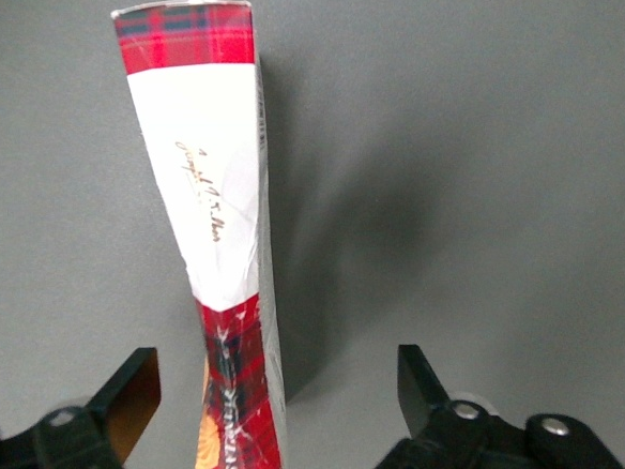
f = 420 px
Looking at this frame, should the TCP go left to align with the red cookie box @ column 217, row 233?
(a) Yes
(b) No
a
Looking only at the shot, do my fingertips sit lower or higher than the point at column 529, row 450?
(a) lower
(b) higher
b
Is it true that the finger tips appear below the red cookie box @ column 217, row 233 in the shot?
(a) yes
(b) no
a
